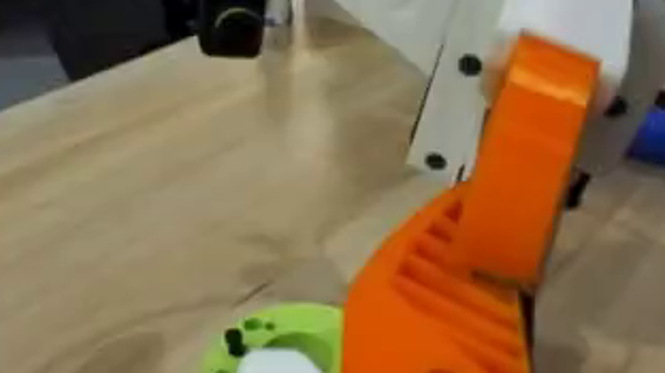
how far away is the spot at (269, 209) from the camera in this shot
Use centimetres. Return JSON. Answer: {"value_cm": 53.1}
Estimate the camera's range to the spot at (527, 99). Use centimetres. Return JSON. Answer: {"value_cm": 14.4}
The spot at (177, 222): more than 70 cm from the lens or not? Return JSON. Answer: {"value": false}
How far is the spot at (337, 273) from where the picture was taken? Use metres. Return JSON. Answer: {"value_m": 0.468}
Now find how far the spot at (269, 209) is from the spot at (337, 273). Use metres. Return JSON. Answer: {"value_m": 0.085}
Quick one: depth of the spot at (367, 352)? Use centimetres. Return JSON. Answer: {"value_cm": 13.4}
